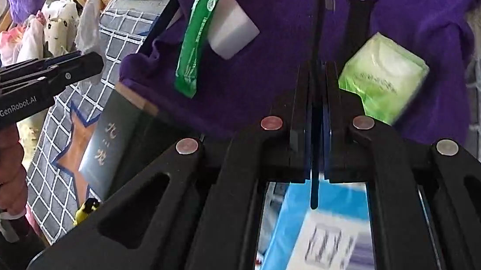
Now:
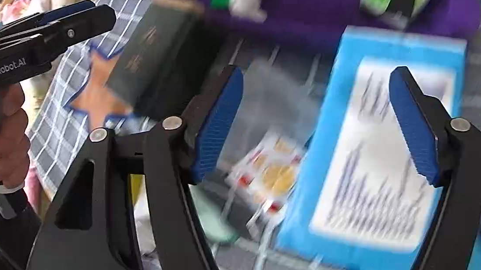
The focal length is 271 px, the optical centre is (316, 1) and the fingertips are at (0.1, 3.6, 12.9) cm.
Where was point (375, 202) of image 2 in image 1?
out of view
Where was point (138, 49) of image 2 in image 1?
[102, 143]
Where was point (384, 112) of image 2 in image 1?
[330, 258]
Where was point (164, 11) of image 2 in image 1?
[123, 103]
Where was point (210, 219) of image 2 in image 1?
out of view
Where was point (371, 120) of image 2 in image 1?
[317, 264]
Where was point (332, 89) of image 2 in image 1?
[278, 229]
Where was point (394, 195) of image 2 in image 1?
out of view
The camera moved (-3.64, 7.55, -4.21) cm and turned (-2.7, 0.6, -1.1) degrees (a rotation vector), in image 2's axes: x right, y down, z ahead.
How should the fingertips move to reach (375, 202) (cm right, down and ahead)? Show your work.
Same point in image 1: out of view, so can't triangulate
Estimated depth ≈ 11.6 cm
Right of the camera ≈ 3.2 cm
Down from the camera ≈ 11.2 cm
From the fingertips = (right, down, depth) - fingertips = (3.2, 11.2, 11.6) - (0.1, 3.6, 12.9) = (3.1, 7.6, -1.3) cm
Would closing now pinch that exact spot? no
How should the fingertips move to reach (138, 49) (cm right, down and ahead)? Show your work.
Same point in image 1: (102, 143)
Lens distortion: too large to triangulate
Estimated depth ≈ 21.5 cm
Right of the camera ≈ -17.1 cm
Down from the camera ≈ 4.7 cm
From the fingertips = (right, down, depth) - fingertips = (-17.1, 4.7, 21.5) - (0.1, 3.6, 12.9) = (-17.2, 1.1, 8.6) cm
Would closing now pinch that exact spot? no
